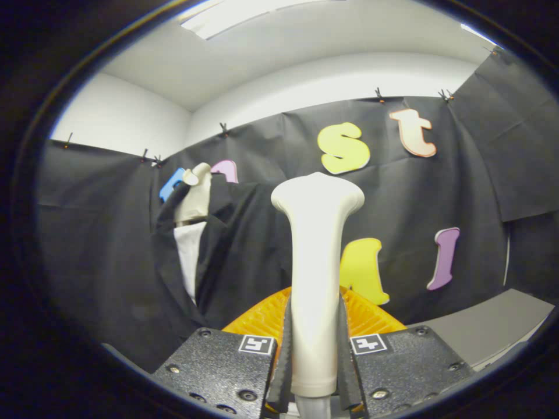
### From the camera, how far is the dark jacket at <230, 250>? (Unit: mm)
296

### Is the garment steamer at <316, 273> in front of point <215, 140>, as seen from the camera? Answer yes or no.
Yes.

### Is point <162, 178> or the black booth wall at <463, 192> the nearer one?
black booth wall at <463, 192>

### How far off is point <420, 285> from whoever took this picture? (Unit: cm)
51.0

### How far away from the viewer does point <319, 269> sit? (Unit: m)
0.120

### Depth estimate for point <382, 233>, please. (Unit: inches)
23.1

